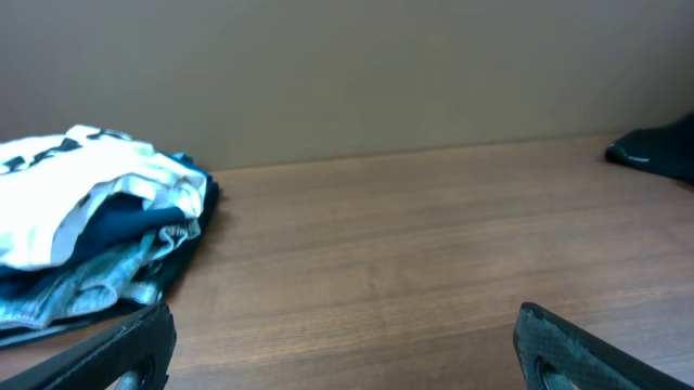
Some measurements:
Query: How far is it, along the gripper's heading, from the fingertips to the white garment at 56,187? I need it in cm.
Result: Around 21.5 centimetres.
Query: Lateral offset, tool tip to the white garment at 56,187? I need it in cm.
Result: 26.3 centimetres to the left.
